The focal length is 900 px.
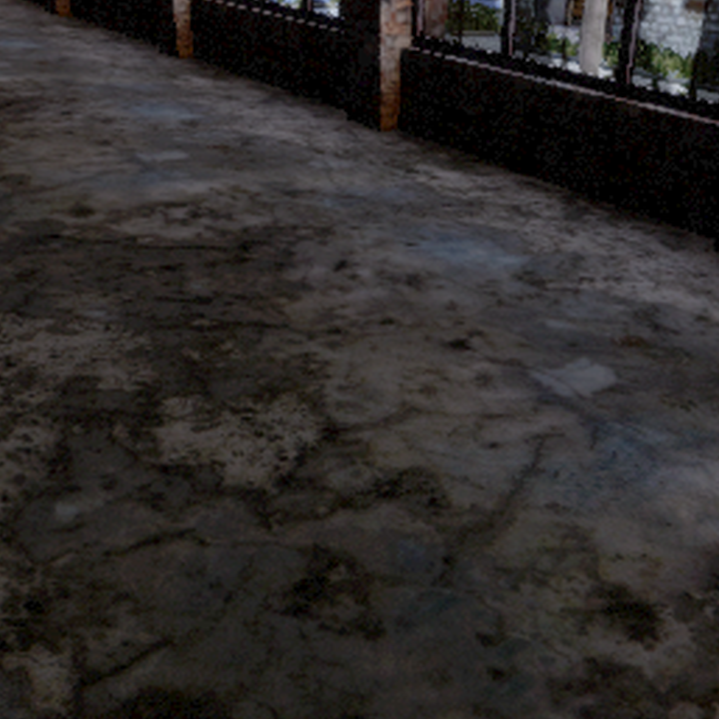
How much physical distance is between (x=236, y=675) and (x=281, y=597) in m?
0.32

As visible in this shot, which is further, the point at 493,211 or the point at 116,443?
the point at 493,211

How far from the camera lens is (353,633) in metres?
2.32

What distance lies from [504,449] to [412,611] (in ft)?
3.28

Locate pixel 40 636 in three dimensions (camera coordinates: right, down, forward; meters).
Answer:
(-0.79, 0.71, 2.35)

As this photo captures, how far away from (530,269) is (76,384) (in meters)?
2.60

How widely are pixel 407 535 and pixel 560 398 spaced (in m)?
1.20

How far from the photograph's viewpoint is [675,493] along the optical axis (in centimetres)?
296

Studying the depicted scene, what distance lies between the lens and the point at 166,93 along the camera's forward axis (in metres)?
9.87

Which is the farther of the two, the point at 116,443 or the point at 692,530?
the point at 116,443

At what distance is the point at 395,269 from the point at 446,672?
3.18 metres

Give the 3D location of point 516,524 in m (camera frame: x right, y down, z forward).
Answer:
(0.51, 0.54, 2.79)

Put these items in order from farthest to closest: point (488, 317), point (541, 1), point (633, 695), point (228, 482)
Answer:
point (541, 1) > point (488, 317) > point (228, 482) > point (633, 695)

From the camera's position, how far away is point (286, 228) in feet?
18.9

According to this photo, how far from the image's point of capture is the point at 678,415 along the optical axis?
3.51 metres

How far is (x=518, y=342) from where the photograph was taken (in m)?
4.18

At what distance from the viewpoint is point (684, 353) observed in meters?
4.10

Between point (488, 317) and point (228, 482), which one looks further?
point (488, 317)

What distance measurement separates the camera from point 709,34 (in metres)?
27.7

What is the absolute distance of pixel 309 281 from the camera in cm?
488

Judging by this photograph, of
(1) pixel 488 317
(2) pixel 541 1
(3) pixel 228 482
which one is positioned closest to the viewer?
(3) pixel 228 482

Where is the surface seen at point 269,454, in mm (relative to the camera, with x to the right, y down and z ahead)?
(-294, 349, 3203)

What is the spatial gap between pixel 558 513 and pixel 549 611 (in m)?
0.52
